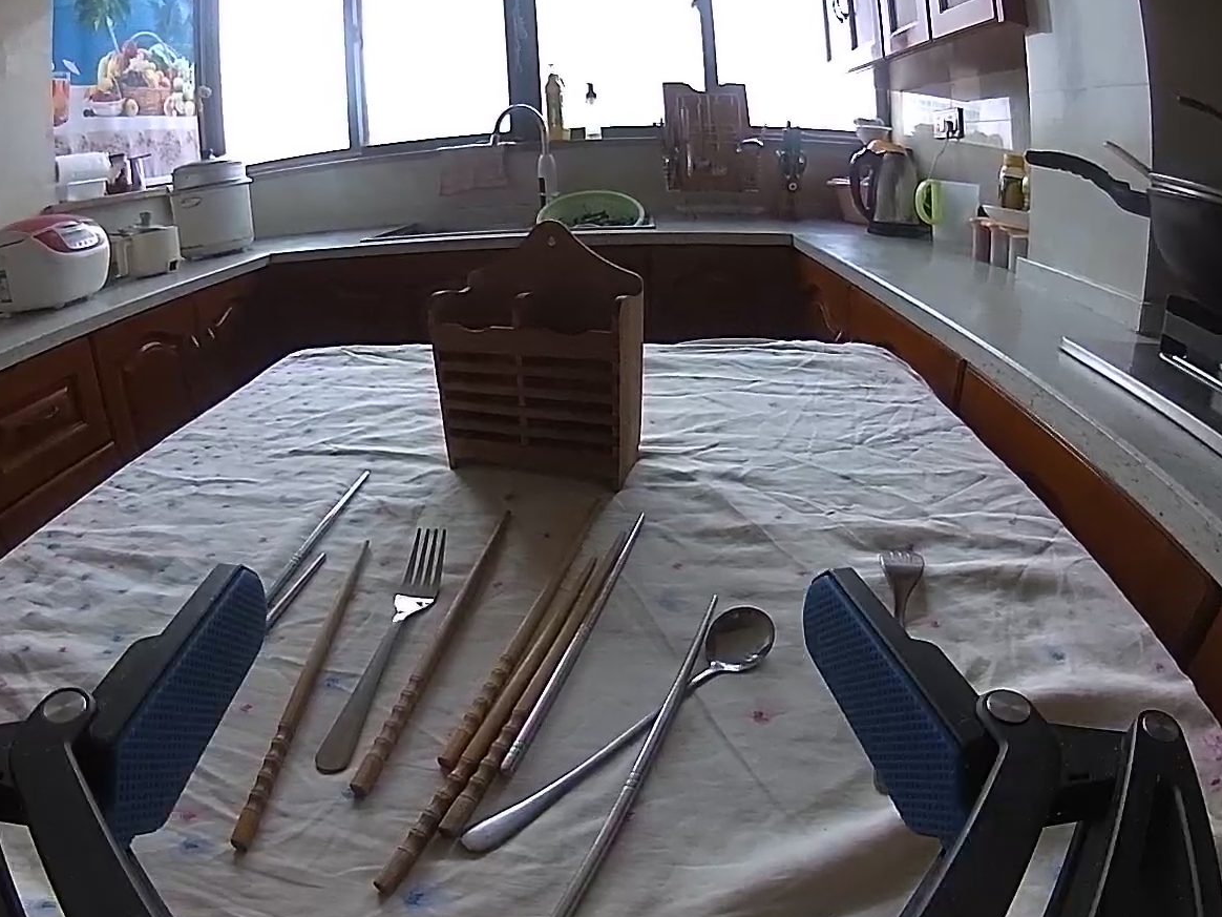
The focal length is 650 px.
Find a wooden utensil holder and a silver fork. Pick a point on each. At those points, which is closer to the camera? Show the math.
Wooden utensil holder: pixel (538, 346), depth ≈ 44.9 cm
Silver fork: pixel (421, 582), depth ≈ 36.5 cm
Comparison: 36.5 < 44.9
Closer: silver fork
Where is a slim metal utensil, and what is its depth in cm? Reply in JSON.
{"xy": [631, 791], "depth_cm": 21.6}
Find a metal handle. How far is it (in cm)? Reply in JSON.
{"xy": [339, 744], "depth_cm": 24.5}
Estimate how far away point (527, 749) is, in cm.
24.3
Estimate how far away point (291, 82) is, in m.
2.287
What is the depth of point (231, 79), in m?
2.310
